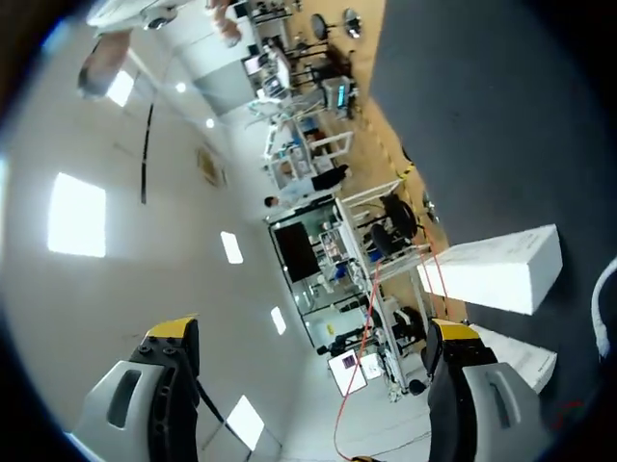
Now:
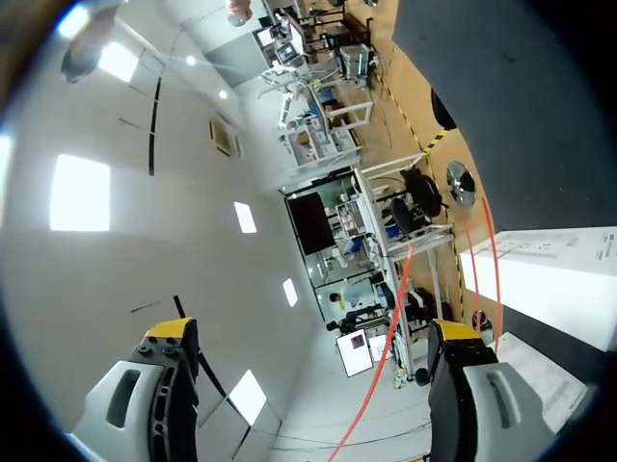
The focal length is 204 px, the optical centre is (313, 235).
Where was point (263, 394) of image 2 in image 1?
[261, 420]
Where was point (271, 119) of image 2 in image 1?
[256, 151]
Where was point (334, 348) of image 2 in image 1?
[326, 372]
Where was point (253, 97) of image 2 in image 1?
[239, 128]
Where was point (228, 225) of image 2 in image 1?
[215, 255]
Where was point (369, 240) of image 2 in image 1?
[352, 264]
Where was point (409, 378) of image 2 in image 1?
[403, 391]
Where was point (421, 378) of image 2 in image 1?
[416, 389]
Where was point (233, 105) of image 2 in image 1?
[220, 135]
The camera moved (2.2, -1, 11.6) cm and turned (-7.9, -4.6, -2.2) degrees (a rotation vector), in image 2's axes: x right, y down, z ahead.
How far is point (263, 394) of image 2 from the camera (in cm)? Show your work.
Match in image 1: (261, 420)
Lens distortion: too large to triangulate
Estimated depth ≈ 210.3 cm
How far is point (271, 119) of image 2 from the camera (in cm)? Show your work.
Match in image 1: (256, 151)
Lens distortion: too large to triangulate
Estimated depth ≈ 448.1 cm
